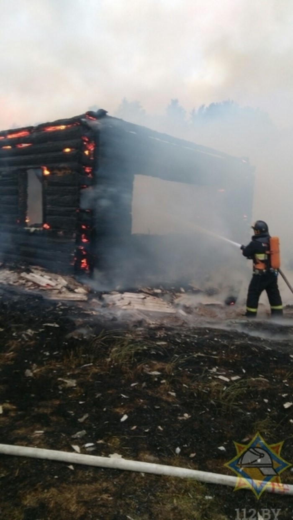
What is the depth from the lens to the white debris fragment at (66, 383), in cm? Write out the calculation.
Edges: (57, 380), (76, 382)
Real size across the line of sight ≈ 22.3 cm
Size in the image = sqrt((76 - 57)^2 + (382 - 380)^2) = 19 px
Focal length ≈ 330 px
Depth = focal length * real size / size in the image = 330 * 22.3 / 19 = 387.3 cm
